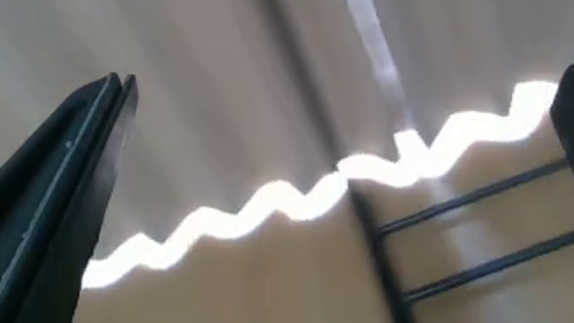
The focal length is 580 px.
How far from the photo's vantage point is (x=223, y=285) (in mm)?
1239

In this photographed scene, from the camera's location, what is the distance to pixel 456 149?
1234mm

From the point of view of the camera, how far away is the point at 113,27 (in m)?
1.00

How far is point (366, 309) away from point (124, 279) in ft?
1.92

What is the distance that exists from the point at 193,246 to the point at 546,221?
749mm

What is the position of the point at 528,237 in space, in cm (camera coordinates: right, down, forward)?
(43.5, 13.5, 104.3)

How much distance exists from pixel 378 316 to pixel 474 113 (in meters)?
0.47

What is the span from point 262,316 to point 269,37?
0.54 metres

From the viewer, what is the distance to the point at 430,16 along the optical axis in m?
1.05

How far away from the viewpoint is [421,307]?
1.03 meters

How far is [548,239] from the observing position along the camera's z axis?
1025 mm

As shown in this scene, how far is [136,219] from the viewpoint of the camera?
1.33m

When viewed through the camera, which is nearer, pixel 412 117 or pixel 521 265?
pixel 521 265

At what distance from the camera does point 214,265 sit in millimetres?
1281

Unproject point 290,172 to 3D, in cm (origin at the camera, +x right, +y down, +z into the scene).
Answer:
(0.8, 2.1, 127.3)

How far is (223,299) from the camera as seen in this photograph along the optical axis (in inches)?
47.82

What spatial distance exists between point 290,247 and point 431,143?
373 millimetres

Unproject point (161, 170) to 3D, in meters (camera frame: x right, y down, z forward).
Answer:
(-0.265, 0.017, 1.245)

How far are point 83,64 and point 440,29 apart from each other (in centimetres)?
66.5

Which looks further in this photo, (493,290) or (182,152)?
(182,152)

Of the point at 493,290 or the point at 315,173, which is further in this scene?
the point at 315,173
